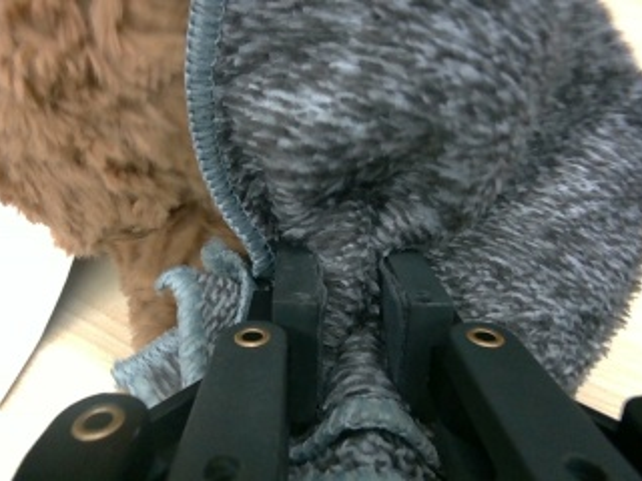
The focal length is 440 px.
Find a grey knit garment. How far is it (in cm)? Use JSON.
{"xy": [446, 127], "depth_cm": 8.3}
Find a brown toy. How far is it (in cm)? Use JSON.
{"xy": [33, 97], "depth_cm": 10.4}
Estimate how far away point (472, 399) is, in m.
0.061
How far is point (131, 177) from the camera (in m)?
0.114
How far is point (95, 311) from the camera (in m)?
0.159
